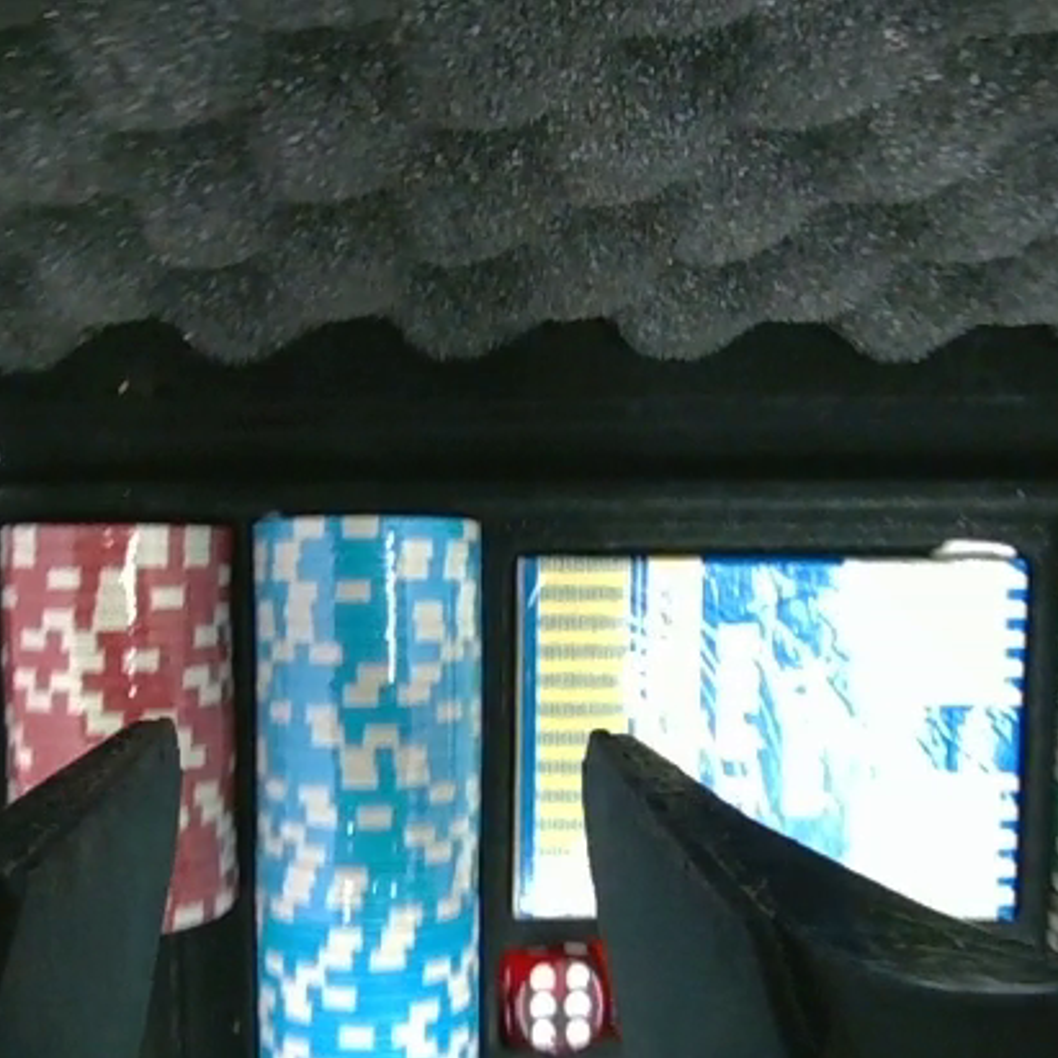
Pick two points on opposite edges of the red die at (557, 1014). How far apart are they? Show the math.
Real size: about 2.0 cm
Edge pixels: (551, 947), (561, 1054)
Size in pixels = sqrt((561 - 551)^2 + (1054 - 947)^2) = 107 px
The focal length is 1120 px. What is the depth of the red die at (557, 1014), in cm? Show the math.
Depth = focal length * real size / size in pixels = 1120 * 2.0 / 107 = 20.9 cm
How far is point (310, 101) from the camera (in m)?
0.122
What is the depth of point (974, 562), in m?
0.196
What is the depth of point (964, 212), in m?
0.144
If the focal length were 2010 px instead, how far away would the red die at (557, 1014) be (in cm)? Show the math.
Depth = focal length * real size / size in pixels = 2010 * 2.0 / 107 = 37.6 cm
